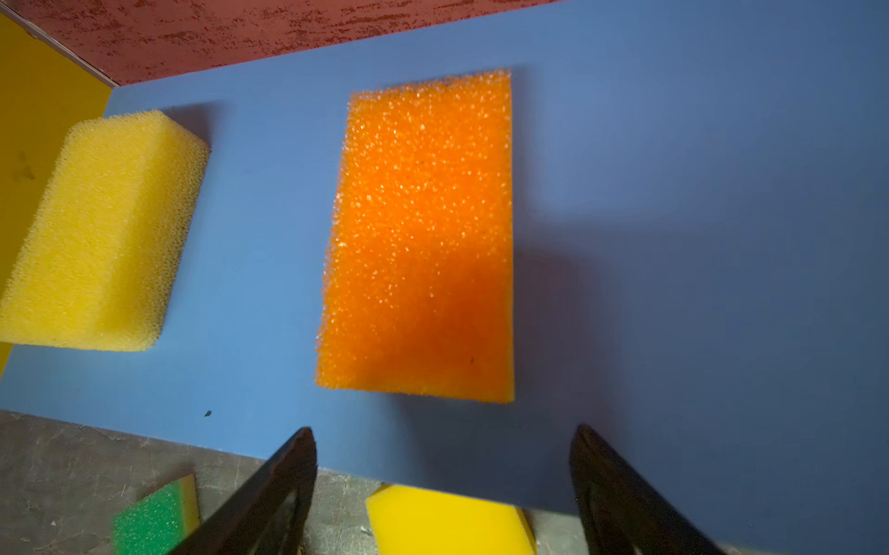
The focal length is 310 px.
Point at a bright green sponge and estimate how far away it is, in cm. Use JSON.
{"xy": [155, 523], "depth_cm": 26.5}
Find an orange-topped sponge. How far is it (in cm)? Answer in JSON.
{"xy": [415, 332], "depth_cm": 10.7}
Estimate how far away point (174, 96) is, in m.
0.204
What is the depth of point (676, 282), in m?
0.107
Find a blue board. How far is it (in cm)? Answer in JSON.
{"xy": [702, 118], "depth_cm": 11.9}
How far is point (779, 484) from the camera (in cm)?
8.9
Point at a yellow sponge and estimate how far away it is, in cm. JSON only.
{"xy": [94, 272], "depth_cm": 14.1}
